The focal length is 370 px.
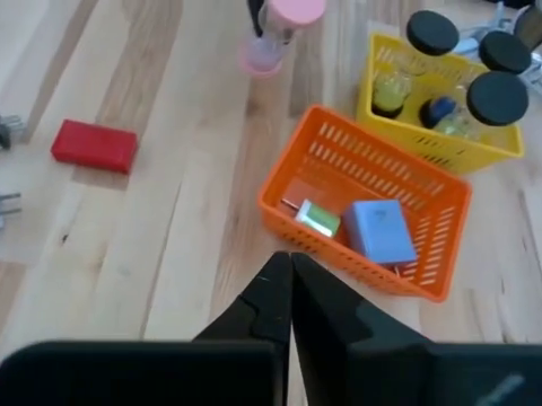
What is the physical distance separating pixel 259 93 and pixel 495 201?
0.883 feet

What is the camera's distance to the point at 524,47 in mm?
335

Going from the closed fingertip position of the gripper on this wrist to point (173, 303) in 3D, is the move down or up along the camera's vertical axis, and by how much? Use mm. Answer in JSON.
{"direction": "down", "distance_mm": 58}

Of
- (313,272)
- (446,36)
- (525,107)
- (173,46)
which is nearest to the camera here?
(313,272)

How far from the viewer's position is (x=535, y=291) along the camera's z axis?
0.35 m

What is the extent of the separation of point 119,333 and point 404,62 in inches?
14.47

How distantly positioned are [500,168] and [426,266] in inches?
7.46

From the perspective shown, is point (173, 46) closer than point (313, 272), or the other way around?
point (313, 272)

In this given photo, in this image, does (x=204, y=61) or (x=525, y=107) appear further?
(x=204, y=61)

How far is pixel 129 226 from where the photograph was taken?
0.29 meters

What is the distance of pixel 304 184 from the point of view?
1.134 feet

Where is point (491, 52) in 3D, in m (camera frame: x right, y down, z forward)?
(0.190, -0.130, 0.323)

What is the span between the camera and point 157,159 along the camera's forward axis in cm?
32.5

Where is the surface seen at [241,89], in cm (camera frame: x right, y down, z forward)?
(-3.1, -11.8, 38.1)

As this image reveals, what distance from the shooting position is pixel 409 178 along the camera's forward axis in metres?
0.33

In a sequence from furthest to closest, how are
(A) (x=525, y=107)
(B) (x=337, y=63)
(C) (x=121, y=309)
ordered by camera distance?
(B) (x=337, y=63)
(A) (x=525, y=107)
(C) (x=121, y=309)

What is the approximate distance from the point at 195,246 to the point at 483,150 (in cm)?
27.2

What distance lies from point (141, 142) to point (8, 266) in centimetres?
14.4

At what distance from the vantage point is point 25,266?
0.26m

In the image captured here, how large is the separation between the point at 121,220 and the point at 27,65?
186mm

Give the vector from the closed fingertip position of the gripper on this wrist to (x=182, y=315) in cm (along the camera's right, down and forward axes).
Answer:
(-7.3, 6.6, 16.5)

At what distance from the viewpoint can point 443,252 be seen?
292 millimetres

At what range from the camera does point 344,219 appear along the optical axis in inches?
12.93

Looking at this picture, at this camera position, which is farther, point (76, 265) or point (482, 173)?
point (482, 173)

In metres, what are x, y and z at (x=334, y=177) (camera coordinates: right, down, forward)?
(0.061, -0.024, 0.356)

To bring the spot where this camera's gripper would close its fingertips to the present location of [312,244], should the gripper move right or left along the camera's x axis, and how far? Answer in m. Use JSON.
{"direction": "right", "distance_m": 0.027}

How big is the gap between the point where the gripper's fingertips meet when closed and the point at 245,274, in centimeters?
19.5
